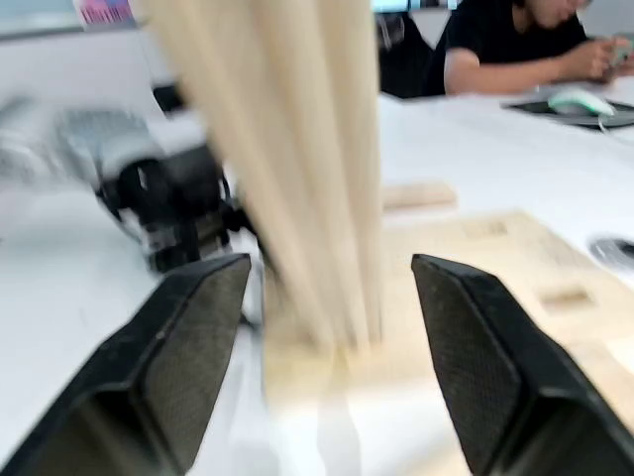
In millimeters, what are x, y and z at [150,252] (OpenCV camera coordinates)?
(-125, 0, 220)

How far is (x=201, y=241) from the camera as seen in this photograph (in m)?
0.229

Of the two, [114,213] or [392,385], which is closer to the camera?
[392,385]

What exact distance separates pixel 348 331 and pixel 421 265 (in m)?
0.092

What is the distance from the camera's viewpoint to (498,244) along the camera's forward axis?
0.261 metres

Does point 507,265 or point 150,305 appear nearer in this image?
point 150,305

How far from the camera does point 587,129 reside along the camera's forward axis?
477mm

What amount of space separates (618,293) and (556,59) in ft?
2.647

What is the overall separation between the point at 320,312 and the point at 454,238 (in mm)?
173

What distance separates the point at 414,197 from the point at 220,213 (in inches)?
8.23

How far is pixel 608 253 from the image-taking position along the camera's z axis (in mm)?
242

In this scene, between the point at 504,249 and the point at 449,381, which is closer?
the point at 449,381

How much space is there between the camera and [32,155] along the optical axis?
212 mm

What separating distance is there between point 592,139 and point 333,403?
0.542 meters

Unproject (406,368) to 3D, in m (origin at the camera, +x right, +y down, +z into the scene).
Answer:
(0.050, 0.068, 0.177)

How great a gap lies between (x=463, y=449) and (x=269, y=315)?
0.528 feet

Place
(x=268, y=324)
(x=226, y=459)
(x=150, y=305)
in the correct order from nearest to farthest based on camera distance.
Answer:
(x=150, y=305), (x=226, y=459), (x=268, y=324)

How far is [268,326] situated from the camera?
0.207m

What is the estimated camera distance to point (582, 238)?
25.8 cm

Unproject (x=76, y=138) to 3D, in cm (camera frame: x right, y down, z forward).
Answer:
(-17.6, -8.2, 21.6)

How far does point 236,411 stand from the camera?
16.5 centimetres

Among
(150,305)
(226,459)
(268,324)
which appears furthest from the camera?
(268,324)

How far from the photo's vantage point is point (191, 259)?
0.225m
